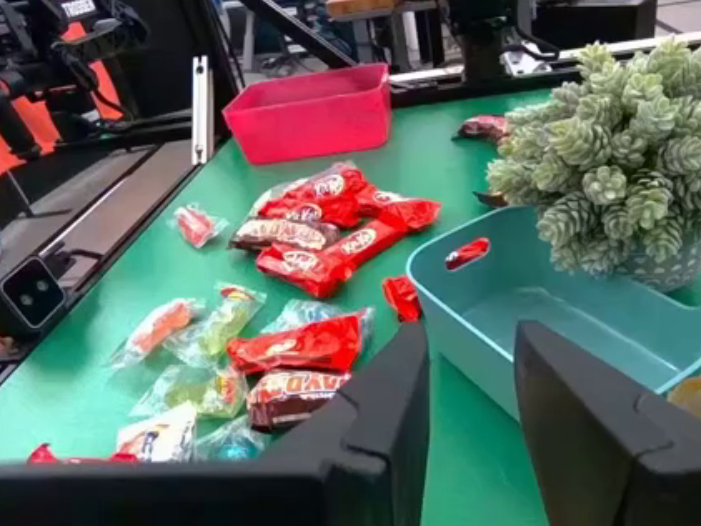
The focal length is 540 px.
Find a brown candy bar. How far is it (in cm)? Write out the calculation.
Position in the image: (260, 232)
Opposite edges: (235, 234), (338, 234)
Size in pixels = 338 - 235 = 103 px
Physical size ~ 8.8 cm
Distance from the camera = focal length * physical size / size in pixels = 540 * 8.8 / 103 = 46.1 cm
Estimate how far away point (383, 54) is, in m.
2.363
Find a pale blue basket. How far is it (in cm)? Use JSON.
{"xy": [656, 337], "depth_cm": 28.5}
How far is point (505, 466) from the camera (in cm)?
25.2
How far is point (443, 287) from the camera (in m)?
0.327
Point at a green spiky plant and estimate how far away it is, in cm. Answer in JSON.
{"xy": [638, 162], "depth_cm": 26.3}
